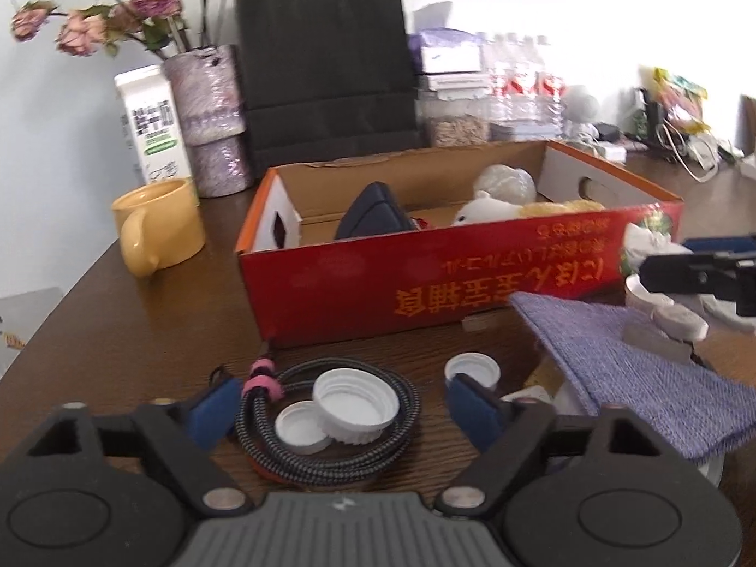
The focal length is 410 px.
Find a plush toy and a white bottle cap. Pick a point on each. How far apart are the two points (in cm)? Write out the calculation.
Plush toy: at (485, 209), depth ≈ 30.7 cm
White bottle cap: at (355, 404), depth ≈ 19.4 cm
Gap across the image ≈ 15.8 cm
Depth gap = 30.7 − 19.4 = 11.3 cm
Straight-line distance = √(gap across the image² + depth gap²) = √(15.8² + 11.3²) = 19.4 cm
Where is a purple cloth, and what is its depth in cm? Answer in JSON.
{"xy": [682, 416], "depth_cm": 10.6}
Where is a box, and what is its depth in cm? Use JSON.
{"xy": [315, 288], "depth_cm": 23.9}
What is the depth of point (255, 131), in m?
0.590
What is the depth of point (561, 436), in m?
0.081
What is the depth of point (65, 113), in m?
0.625
